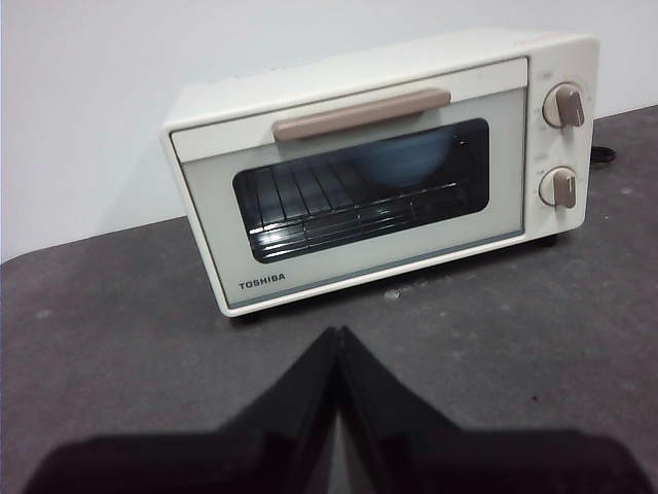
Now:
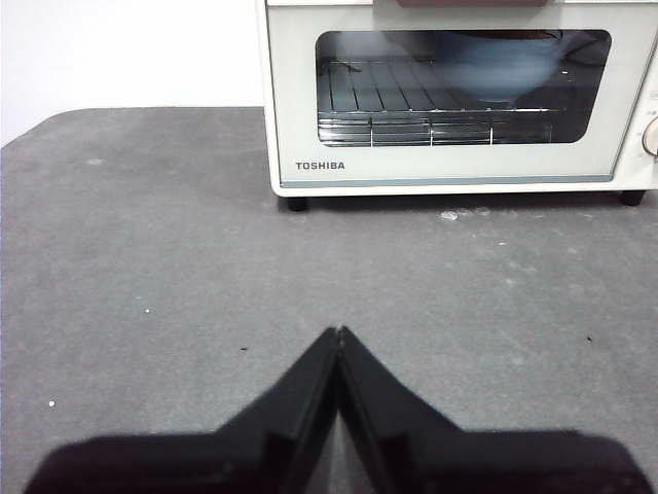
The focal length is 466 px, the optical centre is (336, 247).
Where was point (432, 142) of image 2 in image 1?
[359, 235]
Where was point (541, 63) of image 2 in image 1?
[434, 151]
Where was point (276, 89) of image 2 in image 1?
[205, 229]
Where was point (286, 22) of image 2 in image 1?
[201, 170]
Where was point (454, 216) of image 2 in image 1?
[397, 294]
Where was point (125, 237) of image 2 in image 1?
[87, 394]
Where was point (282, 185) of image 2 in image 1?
[230, 307]
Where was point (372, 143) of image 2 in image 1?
[307, 248]
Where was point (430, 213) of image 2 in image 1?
[374, 296]
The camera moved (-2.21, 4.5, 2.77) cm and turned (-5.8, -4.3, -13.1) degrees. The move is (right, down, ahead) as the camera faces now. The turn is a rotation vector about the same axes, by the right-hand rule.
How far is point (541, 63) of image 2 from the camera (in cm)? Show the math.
Match in image 1: (434, 151)
Lens distortion: small
With the camera's turn undone = (434, 151) rotated by (5.8, 4.3, 13.1) degrees = (500, 129)
Parallax in y = 129 - 63 = 66 px
Pixels from centre = 129 - 247 = -118 px
Depth = (focal length * move down - pixels from centre * move ahead) / parallax = (466 * 4.5 - (-118) * 2.77) / 66 = (2097 - (-326.86)) / 66 = 2423.86 / 66 = 36.7 cm
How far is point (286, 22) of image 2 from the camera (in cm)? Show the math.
Match in image 1: (201, 170)
Lens distortion: small
With the camera's turn undone = (201, 170) rotated by (5.8, 4.3, 13.1) degrees = (261, 98)
Parallax in y = 98 - 22 = 76 px
Pixels from centre = 98 - 247 = -149 px
Depth = (focal length * move down - pixels from centre * move ahead) / parallax = (466 * 4.5 - (-149) * 2.77) / 76 = (2097 - (-412.73)) / 76 = 2509.73 / 76 = 33.0 cm
